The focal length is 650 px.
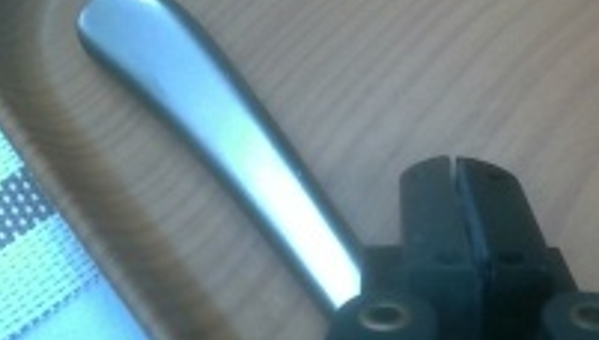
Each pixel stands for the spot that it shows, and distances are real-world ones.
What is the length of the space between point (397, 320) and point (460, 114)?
6.0 centimetres

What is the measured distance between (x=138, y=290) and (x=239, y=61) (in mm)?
47

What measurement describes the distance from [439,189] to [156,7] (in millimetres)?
67

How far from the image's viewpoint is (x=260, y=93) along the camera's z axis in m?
0.124

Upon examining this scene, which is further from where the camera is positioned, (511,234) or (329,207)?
(329,207)

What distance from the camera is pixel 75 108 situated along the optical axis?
0.125 metres

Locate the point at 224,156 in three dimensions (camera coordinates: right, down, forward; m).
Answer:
(-0.012, -0.002, 0.116)

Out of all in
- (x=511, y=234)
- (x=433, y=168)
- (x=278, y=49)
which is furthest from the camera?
(x=278, y=49)

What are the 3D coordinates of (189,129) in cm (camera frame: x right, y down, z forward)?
(-1.9, -0.7, 11.9)

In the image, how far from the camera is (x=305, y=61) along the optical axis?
125 mm

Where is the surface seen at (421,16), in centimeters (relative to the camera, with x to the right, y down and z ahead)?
(2.4, -3.0, 12.6)

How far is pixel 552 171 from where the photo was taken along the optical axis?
0.374 ft

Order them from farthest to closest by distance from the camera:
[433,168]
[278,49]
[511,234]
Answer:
[278,49]
[433,168]
[511,234]

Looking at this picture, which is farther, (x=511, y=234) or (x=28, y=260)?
(x=28, y=260)

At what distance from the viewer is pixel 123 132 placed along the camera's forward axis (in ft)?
0.406

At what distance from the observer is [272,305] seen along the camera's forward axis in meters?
0.112

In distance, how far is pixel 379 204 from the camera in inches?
4.55

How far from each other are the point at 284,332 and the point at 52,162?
0.155 ft

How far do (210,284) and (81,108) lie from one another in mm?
41

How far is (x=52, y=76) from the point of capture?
0.127 m

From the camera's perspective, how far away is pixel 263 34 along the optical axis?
0.418ft

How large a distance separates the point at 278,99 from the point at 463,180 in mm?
45

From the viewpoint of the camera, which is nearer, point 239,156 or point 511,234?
point 511,234
